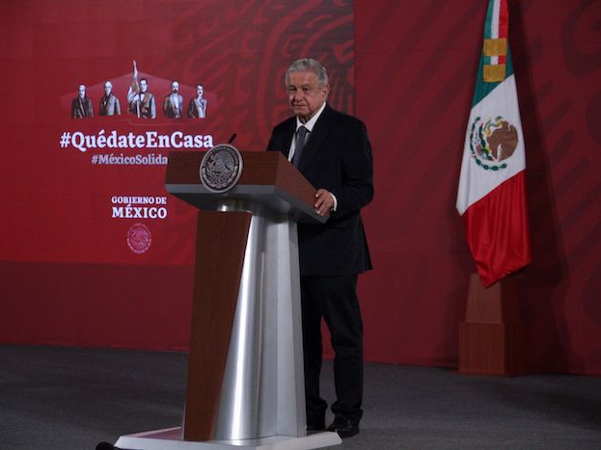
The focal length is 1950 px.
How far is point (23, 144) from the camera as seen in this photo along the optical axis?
14.2 m

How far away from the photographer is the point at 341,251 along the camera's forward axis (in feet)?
24.1

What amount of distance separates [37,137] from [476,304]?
158 inches

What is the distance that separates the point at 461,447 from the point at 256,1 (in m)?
6.46

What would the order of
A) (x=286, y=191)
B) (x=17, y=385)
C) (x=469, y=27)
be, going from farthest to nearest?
(x=469, y=27), (x=17, y=385), (x=286, y=191)

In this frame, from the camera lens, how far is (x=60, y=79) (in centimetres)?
1403

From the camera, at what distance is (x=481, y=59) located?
11830 mm

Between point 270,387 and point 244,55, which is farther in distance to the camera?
point 244,55

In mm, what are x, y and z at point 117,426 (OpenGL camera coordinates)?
(-754, -829, -8036)

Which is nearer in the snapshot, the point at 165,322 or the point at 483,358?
the point at 483,358

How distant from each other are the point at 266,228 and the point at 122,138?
7503 millimetres

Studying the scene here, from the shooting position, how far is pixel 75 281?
13955 millimetres

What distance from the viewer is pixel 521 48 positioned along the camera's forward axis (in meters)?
12.0

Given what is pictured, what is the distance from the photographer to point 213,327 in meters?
6.06

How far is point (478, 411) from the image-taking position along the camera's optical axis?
29.6ft

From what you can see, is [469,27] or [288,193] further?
[469,27]

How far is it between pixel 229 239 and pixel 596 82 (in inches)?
237

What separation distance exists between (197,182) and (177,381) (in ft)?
16.1

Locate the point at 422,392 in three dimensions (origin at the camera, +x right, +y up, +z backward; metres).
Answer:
(0.64, -0.88, -10.26)

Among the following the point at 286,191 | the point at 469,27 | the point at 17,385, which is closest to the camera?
the point at 286,191

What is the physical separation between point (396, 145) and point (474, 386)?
2414 millimetres

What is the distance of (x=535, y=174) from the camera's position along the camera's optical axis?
1196cm

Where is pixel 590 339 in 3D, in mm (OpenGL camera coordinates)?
(1755, -694, -11795)
